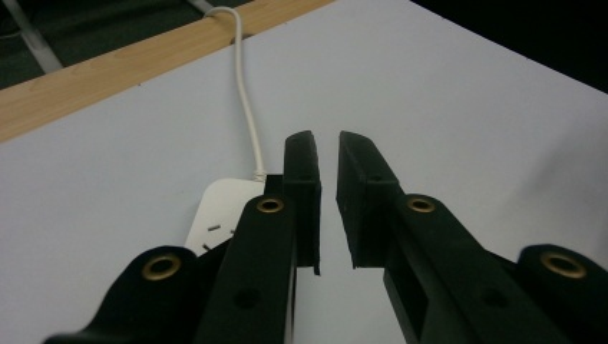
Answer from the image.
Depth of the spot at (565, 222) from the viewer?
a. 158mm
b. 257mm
b
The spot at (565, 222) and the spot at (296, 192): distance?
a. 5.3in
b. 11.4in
b
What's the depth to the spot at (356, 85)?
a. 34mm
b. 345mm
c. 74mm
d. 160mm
b
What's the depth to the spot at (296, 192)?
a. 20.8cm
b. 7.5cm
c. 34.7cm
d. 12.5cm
b
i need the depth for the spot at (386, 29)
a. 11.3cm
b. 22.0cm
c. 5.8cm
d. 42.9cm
d
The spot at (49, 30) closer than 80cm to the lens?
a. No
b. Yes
a
